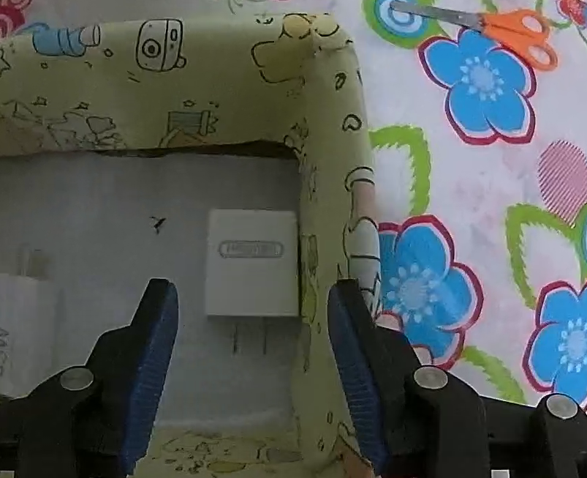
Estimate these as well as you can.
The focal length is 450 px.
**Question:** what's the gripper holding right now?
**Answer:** nothing, it's empty

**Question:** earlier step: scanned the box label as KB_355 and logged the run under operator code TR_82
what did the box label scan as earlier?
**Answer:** it scanned as KB_355

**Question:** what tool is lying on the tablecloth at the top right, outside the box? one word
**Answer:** scissors

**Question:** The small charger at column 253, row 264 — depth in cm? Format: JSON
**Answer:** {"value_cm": 18.6}

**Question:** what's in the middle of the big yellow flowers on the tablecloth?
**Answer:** the big flowers are blue, not yellow, and they have pale dotted centres.

